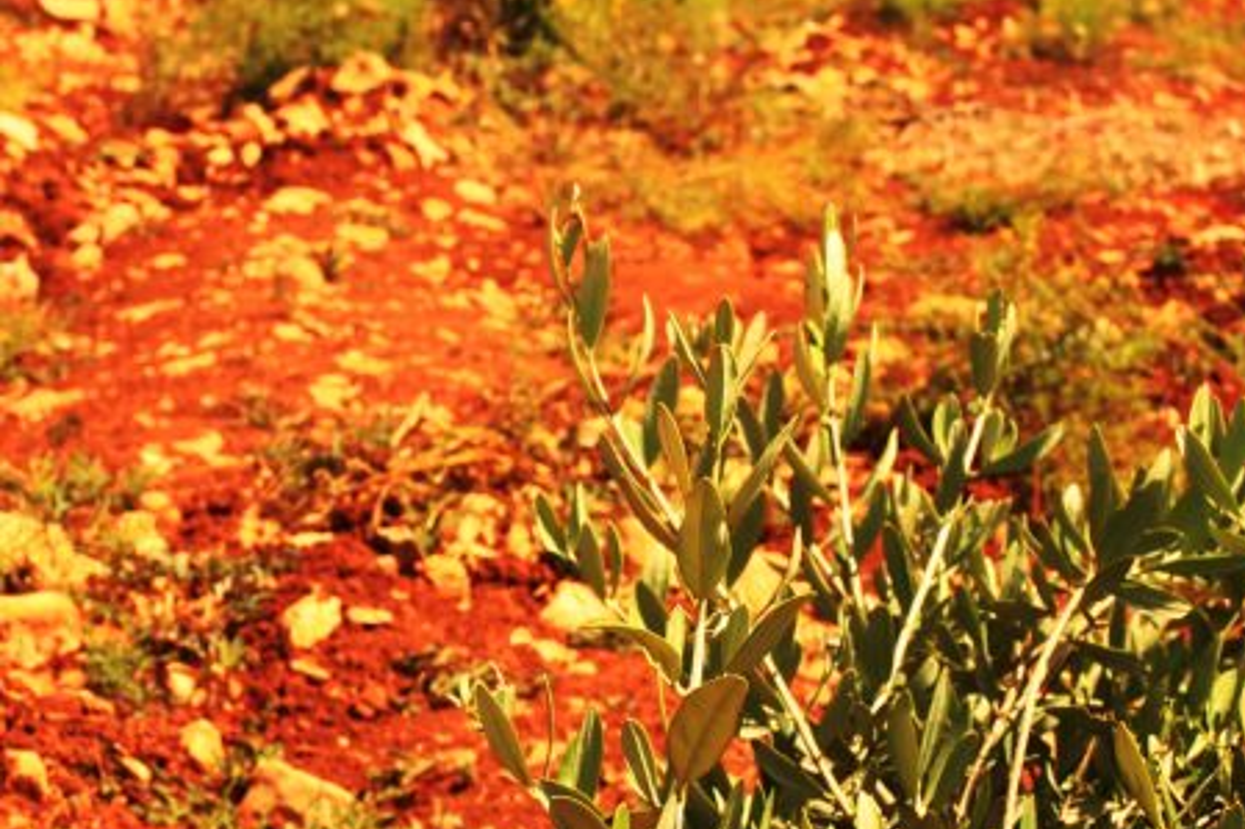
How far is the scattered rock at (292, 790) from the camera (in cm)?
377.0
